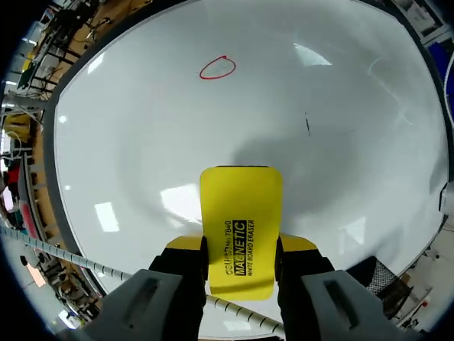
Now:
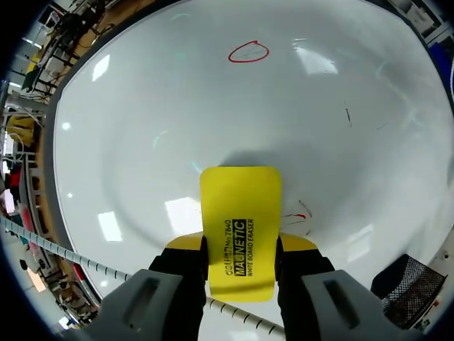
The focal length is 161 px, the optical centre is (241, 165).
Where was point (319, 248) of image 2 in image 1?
hidden
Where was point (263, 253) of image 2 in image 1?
moved
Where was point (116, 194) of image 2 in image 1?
[113, 191]
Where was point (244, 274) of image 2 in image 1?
moved
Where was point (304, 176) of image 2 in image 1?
hidden
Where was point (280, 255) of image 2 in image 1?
on the gripper
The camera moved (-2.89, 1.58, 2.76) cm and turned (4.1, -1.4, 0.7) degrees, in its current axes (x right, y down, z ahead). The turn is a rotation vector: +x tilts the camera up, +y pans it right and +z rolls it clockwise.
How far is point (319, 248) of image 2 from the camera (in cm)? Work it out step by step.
Match in image 1: hidden, so can't triangulate
Depth by eye: about 11.7 cm
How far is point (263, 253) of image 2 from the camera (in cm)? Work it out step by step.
Match in image 1: it moved, so can't triangulate
Depth by eye: about 8.5 cm
